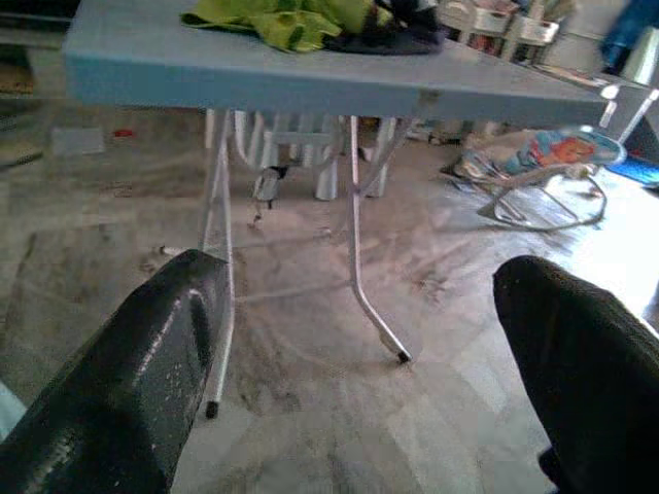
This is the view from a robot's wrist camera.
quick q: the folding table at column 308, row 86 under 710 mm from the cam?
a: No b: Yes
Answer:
b
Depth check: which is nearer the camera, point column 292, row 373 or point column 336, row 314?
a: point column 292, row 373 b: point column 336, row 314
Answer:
a
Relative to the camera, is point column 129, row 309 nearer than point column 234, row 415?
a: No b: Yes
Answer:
b
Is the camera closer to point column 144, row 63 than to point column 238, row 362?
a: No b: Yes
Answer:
b
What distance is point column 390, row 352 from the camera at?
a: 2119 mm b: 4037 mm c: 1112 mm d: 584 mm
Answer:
c
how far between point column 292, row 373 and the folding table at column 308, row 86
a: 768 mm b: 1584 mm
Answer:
a
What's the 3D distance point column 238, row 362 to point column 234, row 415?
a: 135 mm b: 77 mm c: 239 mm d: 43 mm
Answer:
a
